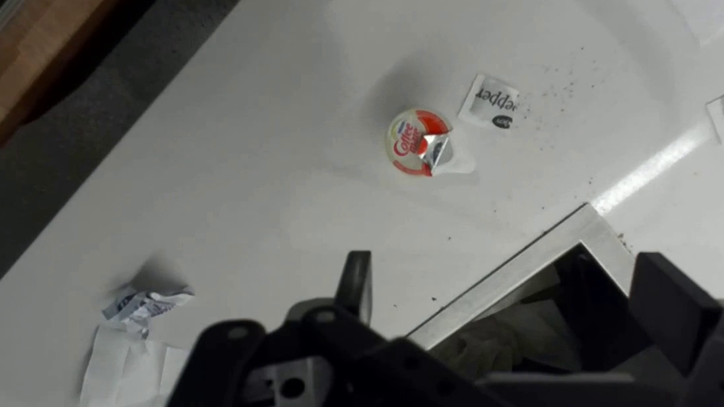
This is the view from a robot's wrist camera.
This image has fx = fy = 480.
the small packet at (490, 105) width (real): 28 mm.
